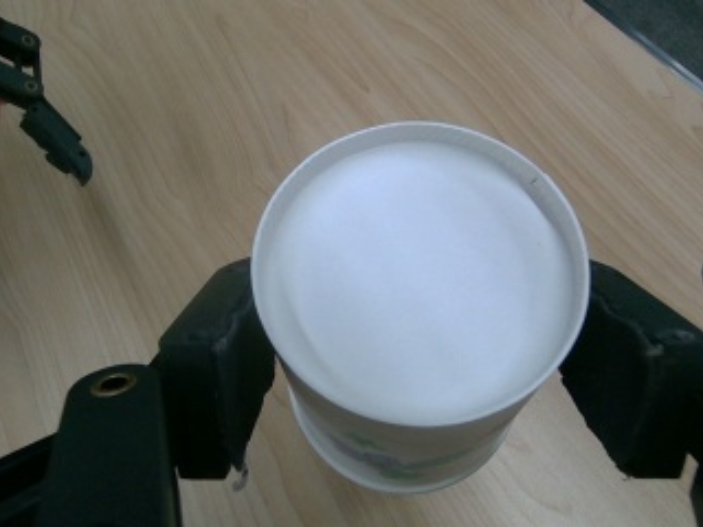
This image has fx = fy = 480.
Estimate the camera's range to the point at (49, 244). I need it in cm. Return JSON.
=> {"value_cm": 31.8}
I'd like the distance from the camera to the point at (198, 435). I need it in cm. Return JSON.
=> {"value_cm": 7.3}
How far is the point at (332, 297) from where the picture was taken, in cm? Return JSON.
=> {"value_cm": 8.2}
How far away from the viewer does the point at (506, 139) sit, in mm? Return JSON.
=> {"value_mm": 317}
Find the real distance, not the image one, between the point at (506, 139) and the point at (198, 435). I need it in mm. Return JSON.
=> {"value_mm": 297}
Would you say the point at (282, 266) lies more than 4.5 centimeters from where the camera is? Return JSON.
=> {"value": true}
